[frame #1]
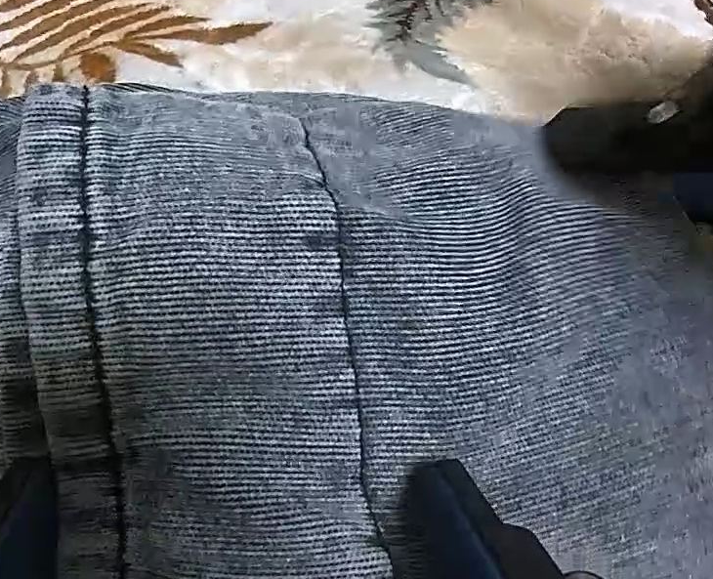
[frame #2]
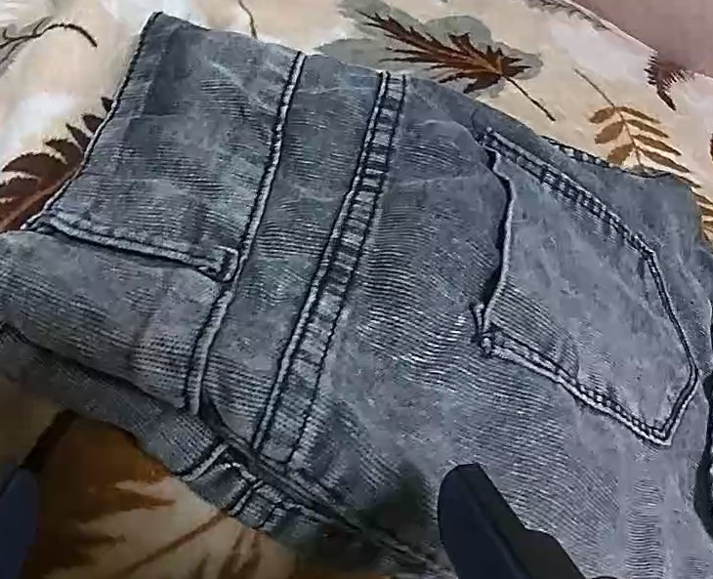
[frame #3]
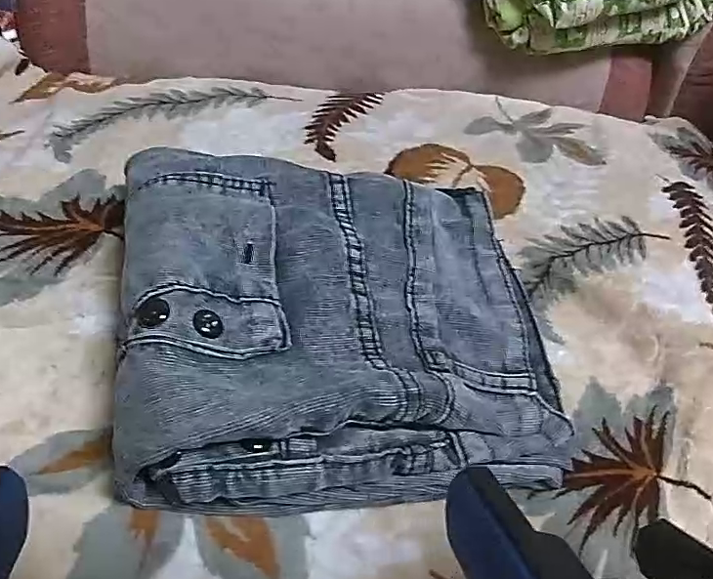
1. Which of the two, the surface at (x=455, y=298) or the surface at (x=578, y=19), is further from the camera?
The surface at (x=578, y=19).
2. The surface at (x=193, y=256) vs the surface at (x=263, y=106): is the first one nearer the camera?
Yes.
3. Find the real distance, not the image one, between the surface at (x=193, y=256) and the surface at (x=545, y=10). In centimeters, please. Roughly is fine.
Approx. 50 cm.
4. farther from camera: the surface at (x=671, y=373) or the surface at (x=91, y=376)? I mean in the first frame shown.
The surface at (x=671, y=373).
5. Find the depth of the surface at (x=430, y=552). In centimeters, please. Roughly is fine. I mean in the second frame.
Approx. 14 cm.
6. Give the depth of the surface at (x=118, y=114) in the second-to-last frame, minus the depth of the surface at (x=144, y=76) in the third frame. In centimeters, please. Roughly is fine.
-39 cm.
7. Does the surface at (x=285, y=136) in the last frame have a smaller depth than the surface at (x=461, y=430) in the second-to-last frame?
No.
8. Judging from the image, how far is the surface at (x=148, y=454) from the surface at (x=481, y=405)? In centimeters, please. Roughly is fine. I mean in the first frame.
Approx. 7 cm.
